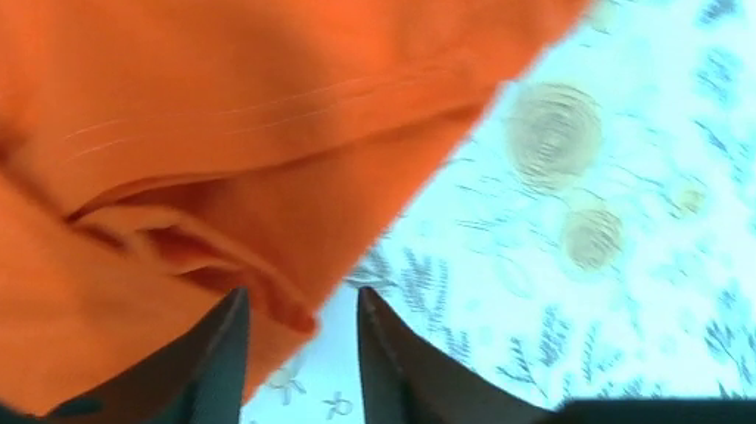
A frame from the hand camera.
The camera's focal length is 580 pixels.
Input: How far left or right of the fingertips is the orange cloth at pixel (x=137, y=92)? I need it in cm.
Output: 4.8 centimeters left
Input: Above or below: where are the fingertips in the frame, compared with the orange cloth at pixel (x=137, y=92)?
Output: below
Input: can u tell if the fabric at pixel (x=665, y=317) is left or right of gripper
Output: right
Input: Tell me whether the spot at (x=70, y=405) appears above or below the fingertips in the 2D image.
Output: below
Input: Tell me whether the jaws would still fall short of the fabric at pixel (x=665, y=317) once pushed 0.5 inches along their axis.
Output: yep
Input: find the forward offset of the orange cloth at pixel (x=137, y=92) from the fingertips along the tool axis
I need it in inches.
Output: 2.2 inches
